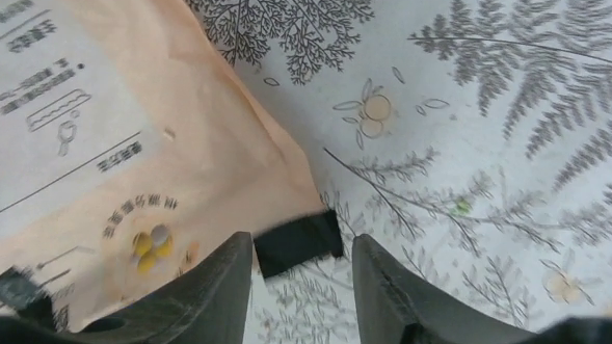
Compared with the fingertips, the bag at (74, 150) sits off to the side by 0.088 m to the left.
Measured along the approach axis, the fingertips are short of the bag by 0.040 m.
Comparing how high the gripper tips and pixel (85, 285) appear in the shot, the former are higher.
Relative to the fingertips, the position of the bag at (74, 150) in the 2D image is higher.
